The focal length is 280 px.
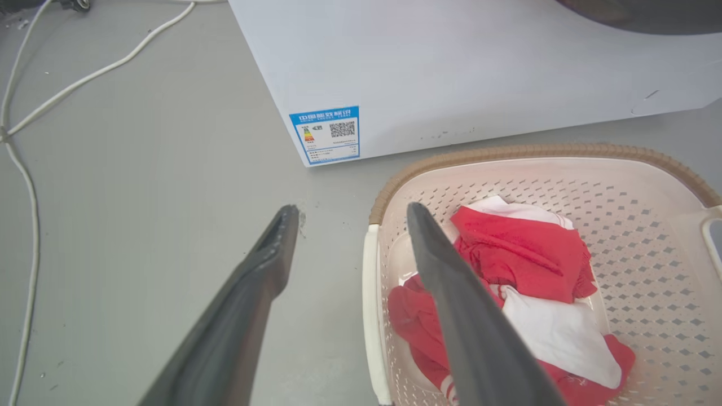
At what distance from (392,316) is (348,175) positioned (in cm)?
20.1

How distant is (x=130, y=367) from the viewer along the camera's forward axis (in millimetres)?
340

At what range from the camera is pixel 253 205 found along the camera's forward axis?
1.353 ft

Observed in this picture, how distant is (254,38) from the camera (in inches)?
7.58

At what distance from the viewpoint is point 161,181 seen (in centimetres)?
44.6

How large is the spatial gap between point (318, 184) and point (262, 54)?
0.23 meters

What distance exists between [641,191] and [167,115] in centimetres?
68.3

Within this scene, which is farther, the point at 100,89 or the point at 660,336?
the point at 100,89

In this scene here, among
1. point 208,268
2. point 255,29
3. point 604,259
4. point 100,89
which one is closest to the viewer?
point 255,29

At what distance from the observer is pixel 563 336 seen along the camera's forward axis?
0.847 ft

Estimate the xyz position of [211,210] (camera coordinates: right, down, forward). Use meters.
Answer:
(-0.224, 0.027, 0.416)

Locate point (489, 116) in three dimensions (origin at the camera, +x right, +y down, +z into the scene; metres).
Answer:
(0.156, -0.092, 0.331)

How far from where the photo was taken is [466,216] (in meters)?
0.32

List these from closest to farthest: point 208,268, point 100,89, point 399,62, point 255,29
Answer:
1. point 255,29
2. point 399,62
3. point 208,268
4. point 100,89

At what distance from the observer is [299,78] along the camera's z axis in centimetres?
23.4

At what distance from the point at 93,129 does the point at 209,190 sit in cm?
30.6

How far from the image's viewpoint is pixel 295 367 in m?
0.33

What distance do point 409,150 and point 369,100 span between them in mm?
131

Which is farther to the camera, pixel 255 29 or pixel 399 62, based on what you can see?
pixel 399 62

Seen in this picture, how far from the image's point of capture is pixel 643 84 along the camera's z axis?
1.005ft

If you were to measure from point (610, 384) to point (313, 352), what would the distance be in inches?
11.99

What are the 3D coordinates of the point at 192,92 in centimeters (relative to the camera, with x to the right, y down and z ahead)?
(-31.5, -18.8, 51.1)

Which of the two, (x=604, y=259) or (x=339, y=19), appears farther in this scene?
(x=604, y=259)
